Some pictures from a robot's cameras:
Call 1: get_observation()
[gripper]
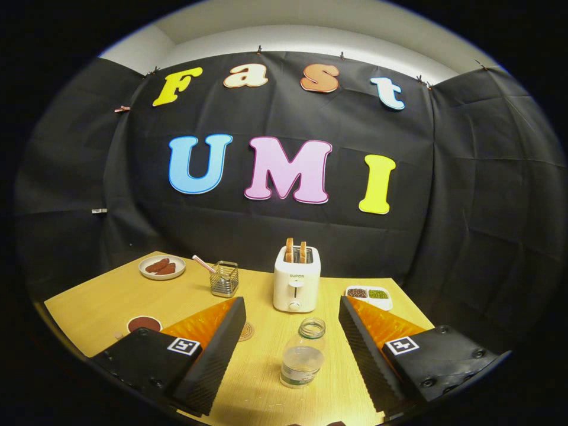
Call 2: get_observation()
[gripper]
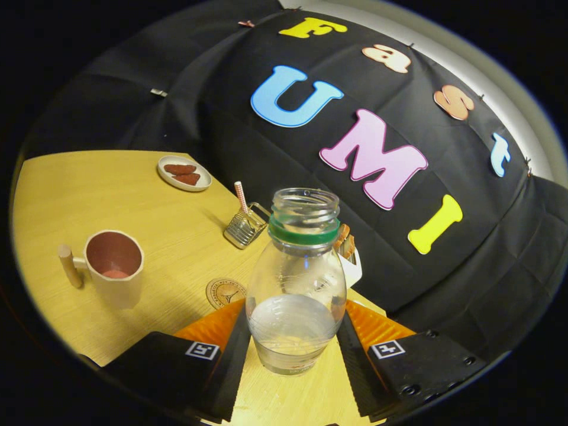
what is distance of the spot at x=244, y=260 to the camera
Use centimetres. 45.7 centimeters.
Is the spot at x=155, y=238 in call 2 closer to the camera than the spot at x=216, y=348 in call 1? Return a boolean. False
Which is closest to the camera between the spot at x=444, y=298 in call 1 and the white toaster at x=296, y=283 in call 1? The white toaster at x=296, y=283 in call 1.
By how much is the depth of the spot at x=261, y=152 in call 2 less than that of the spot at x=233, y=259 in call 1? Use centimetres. 12.4 centimeters.
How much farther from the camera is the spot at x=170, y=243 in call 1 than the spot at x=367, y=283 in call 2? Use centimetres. 12.5 centimeters.
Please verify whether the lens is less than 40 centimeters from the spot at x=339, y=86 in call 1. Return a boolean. False
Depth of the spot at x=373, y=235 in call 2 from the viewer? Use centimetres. 69.3 centimeters.
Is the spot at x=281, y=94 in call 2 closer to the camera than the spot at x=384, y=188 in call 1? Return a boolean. True
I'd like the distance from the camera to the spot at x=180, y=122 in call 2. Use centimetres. 77.3 centimeters.
